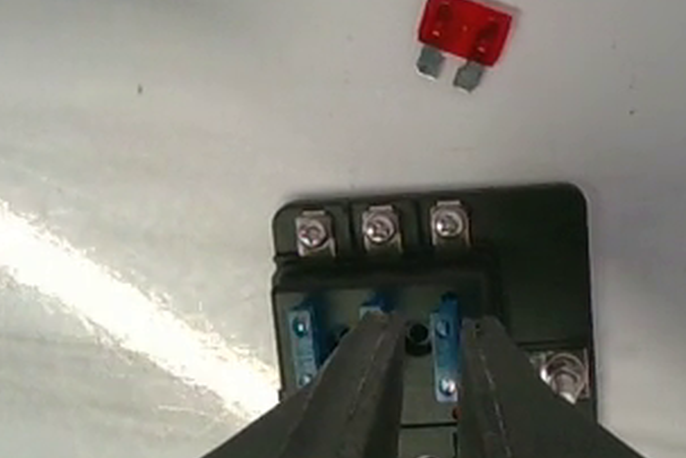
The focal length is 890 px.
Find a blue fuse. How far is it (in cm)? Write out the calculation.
Location: (442, 320)
Edge pixels: (446, 298), (446, 402)
Apparent size = 402 - 298 = 104 px
Actual size ≈ 2.2 cm
Distance = focal length · actual size / apparent size = 890 · 2.2 / 104 = 18.8 cm
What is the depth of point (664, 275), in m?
0.202
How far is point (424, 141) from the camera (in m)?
0.200
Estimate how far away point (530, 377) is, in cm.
11.1
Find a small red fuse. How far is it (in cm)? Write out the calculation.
Location: (467, 28)
Edge pixels: (420, 26), (502, 53)
Apparent size = √((502 - 420)² + (53 - 26)²) = 86 px
Actual size ≈ 1.9 cm
Distance = focal length · actual size / apparent size = 890 · 1.9 / 86 = 19.7 cm
